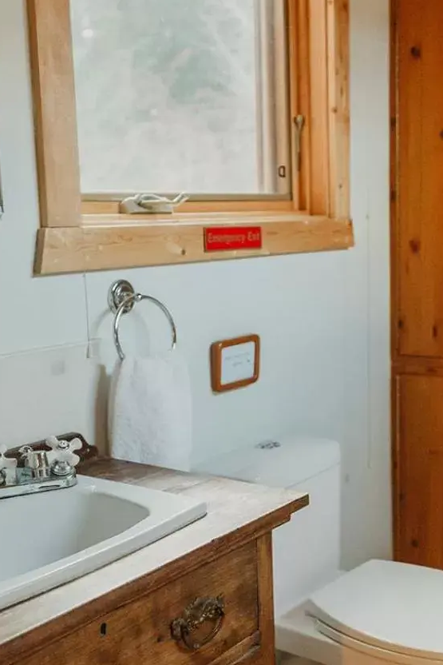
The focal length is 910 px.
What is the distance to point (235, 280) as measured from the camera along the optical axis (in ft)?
6.37

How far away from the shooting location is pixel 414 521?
253 centimetres

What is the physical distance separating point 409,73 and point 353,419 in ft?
3.01

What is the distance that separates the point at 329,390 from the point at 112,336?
757 mm

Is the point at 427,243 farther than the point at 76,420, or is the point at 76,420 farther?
the point at 427,243

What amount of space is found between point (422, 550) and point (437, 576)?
0.67m

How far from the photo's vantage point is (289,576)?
181 centimetres

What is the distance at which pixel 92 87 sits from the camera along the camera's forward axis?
1.82 metres

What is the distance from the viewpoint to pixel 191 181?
2.04 m

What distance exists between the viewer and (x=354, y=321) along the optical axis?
234 cm

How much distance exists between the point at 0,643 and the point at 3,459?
0.50 meters

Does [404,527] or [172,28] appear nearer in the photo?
[172,28]

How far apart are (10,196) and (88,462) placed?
474 mm

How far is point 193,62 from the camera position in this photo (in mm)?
2044

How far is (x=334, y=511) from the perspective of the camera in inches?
76.0

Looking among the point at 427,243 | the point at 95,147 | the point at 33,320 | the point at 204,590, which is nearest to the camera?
the point at 204,590

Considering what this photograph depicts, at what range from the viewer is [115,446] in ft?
5.32

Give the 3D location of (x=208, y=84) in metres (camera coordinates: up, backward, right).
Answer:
(0.56, -2.09, -0.03)

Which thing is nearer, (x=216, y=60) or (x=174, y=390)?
(x=174, y=390)

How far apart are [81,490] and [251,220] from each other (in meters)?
0.86

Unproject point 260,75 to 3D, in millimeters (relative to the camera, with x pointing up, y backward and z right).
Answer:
(622, -2228, 96)

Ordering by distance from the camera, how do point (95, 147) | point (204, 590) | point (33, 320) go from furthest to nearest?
point (95, 147), point (33, 320), point (204, 590)

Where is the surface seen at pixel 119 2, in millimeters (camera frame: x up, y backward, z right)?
(664, -1865, -206)
